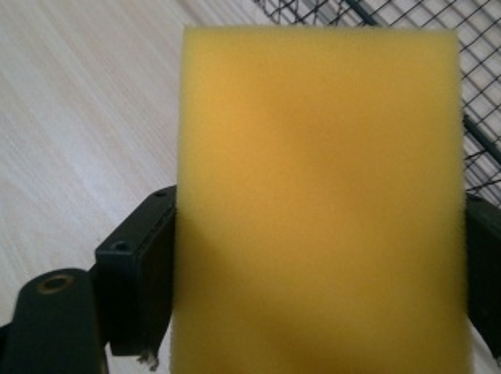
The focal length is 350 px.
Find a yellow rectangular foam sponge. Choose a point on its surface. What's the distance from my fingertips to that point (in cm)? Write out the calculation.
Where the fingertips would meet: at (304, 200), depth ≈ 11.2 cm
Yellow rectangular foam sponge: at (321, 263), depth ≈ 7.7 cm
Forward = object depth - fingertip depth = 7.7 - 11.2 = -3.5 cm
Right of the fingertips ≈ 0.1 cm
Down from the fingertips ≈ 1.2 cm
Straight-line distance = √(forward² + right² + down²) = √((-3.5)² + 0.1² + 1.2²) = 3.7 cm
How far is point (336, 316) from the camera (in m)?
0.076
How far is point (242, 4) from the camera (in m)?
0.217
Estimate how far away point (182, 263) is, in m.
0.078
